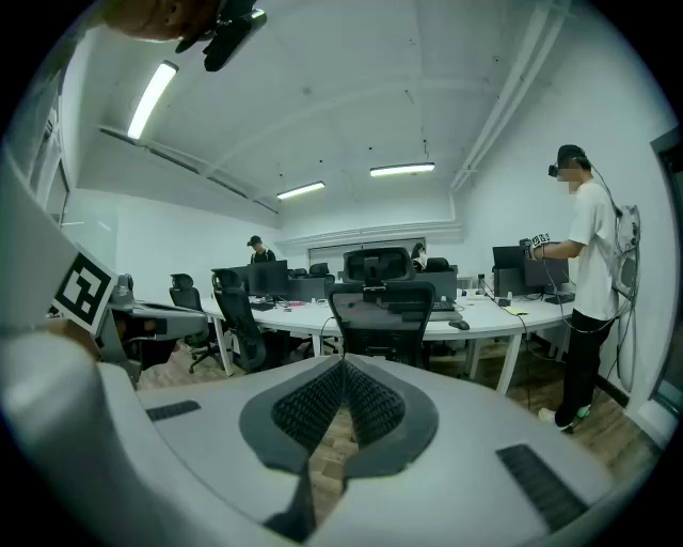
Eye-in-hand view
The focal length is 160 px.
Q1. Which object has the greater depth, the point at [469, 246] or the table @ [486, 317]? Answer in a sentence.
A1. Comparing the point at [469, 246] with the table @ [486, 317], the object at greater depth is the point at [469, 246].

